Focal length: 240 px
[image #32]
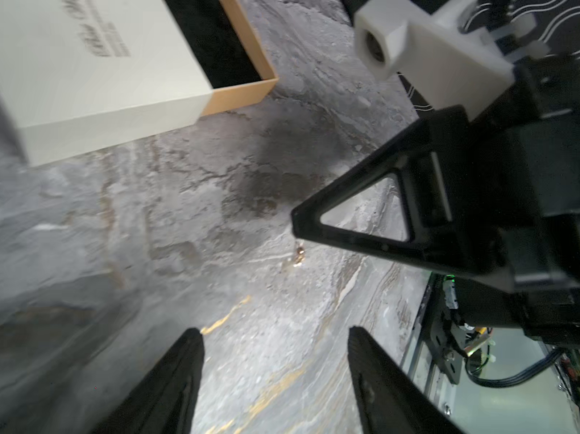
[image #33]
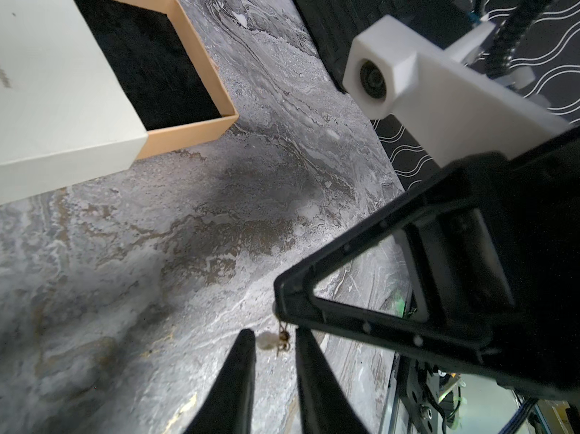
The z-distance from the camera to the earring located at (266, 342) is 6.5 inches.
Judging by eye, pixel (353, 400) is 8.4 inches from the camera.
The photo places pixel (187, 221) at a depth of 5.8 inches.
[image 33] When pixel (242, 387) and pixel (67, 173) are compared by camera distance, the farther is pixel (67, 173).
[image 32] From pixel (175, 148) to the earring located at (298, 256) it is 4.7 inches.
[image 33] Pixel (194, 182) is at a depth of 6.3 inches.
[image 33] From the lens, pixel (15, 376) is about 3.3 inches away.
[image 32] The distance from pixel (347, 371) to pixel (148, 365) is 5.9 inches.
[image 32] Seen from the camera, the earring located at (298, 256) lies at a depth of 7.9 inches.
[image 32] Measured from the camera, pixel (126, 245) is 4.9 inches away.
